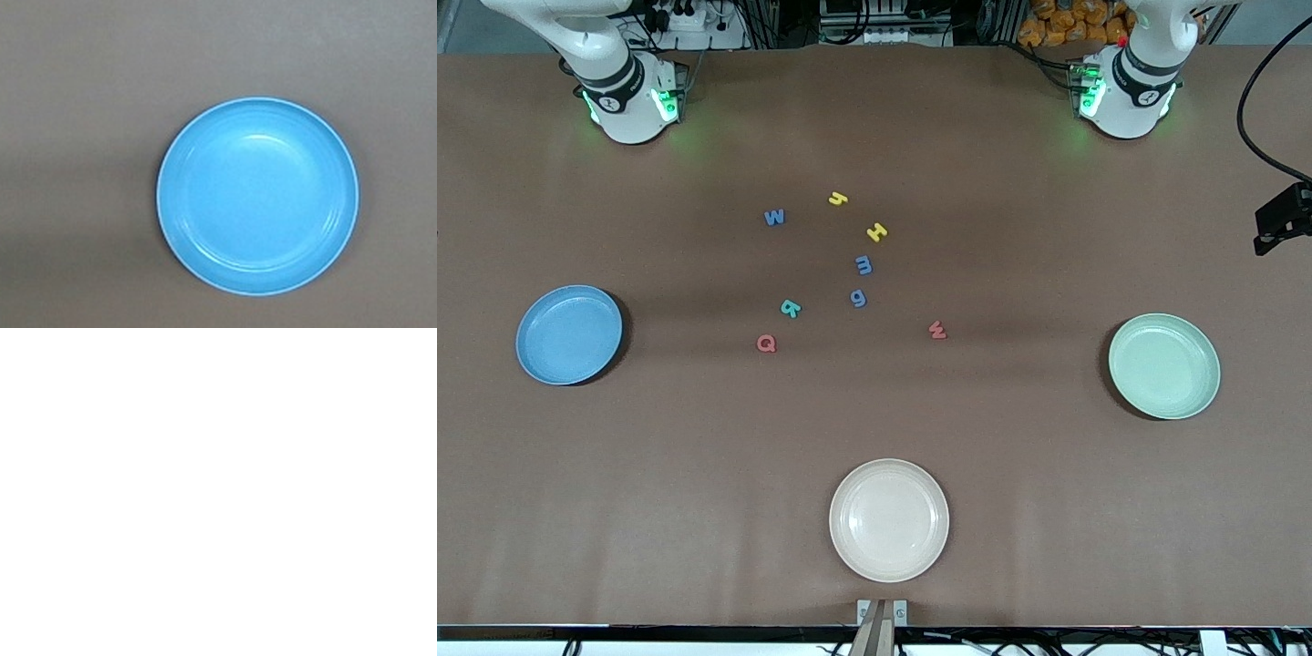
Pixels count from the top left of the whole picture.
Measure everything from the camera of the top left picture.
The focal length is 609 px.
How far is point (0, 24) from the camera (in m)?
0.597
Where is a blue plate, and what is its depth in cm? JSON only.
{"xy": [257, 196], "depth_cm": 61.4}
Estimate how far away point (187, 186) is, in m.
0.610
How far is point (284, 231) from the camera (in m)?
0.618
